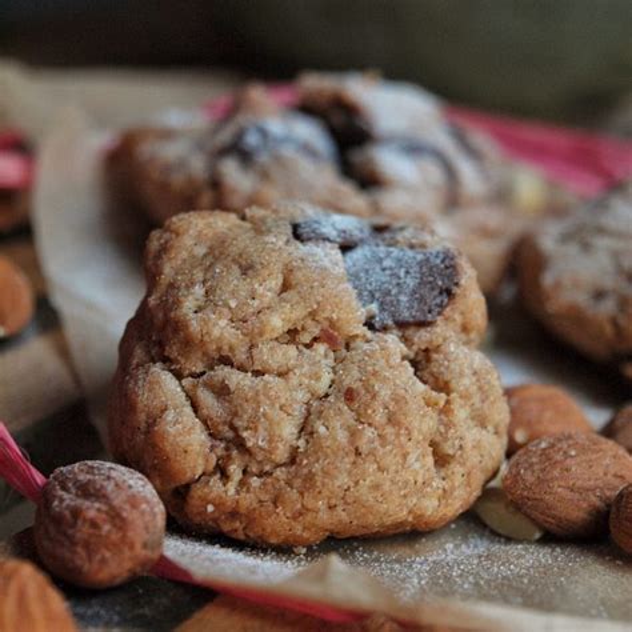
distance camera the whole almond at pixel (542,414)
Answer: 0.220 m
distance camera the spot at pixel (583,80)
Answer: 0.373 m
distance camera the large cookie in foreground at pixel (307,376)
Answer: 0.197 m
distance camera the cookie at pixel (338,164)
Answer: 0.281 m
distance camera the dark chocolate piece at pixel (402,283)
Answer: 0.207 m
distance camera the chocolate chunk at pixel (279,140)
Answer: 0.275 m
